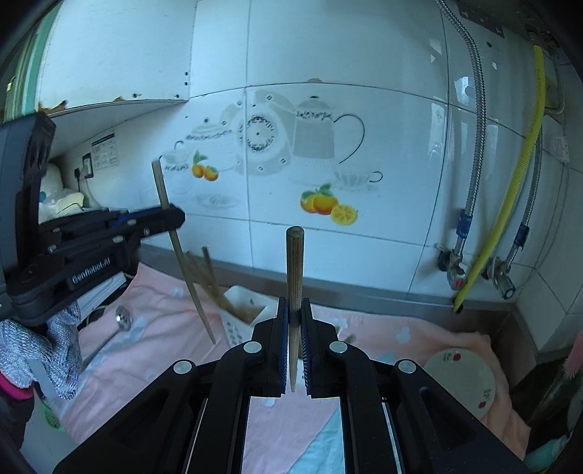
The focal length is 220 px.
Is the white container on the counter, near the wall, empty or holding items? Holding items
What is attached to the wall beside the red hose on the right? The brightly coloured hose on the right is yellow, not red.
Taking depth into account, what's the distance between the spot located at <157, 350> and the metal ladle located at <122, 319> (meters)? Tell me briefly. Best guess: 0.137 meters.
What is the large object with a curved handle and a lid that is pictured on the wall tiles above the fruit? A pitcher or coffee pot
